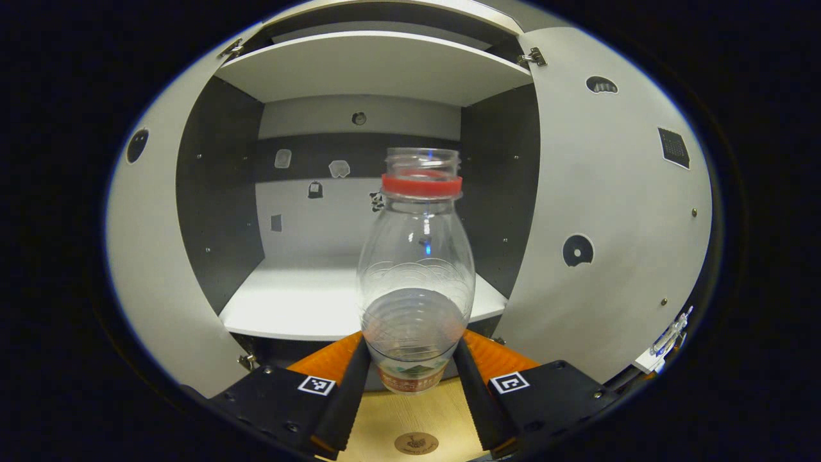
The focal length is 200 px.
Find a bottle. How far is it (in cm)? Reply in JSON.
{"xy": [414, 270], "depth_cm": 8.0}
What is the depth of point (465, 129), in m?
0.430
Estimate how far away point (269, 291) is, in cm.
29.3
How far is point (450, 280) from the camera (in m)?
0.083
